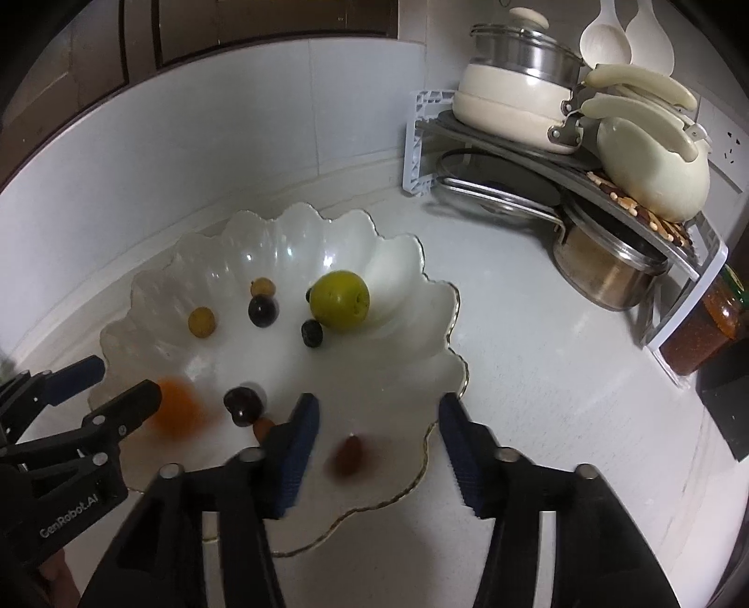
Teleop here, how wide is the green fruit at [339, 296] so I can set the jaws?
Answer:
About 0.047 m, judging by the image.
